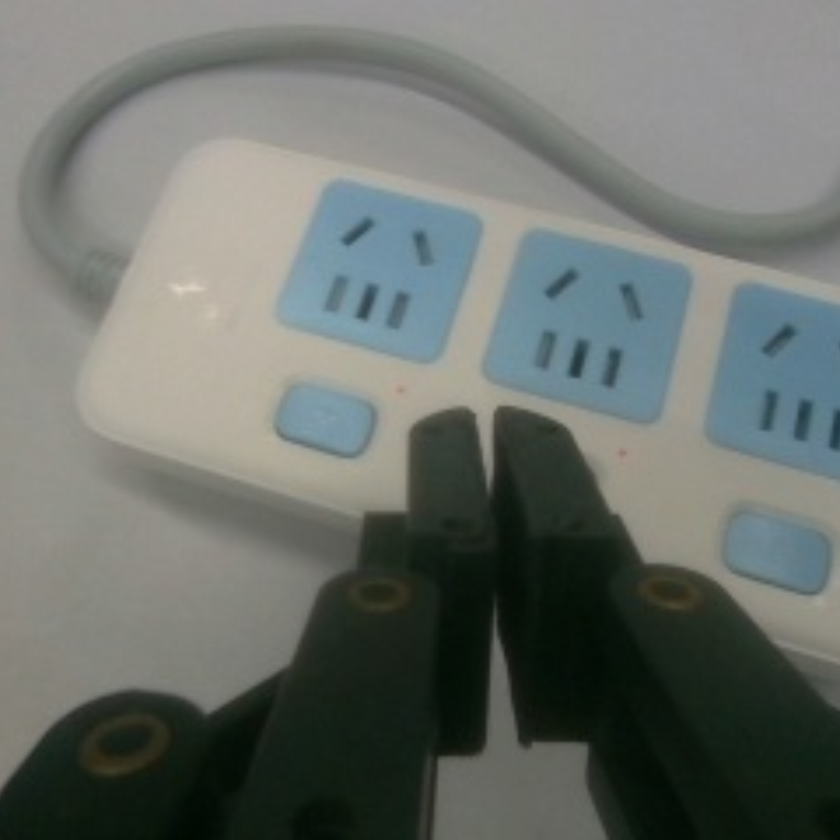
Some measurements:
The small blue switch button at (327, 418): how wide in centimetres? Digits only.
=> 1.2
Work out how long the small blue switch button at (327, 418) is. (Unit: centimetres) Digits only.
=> 1.8
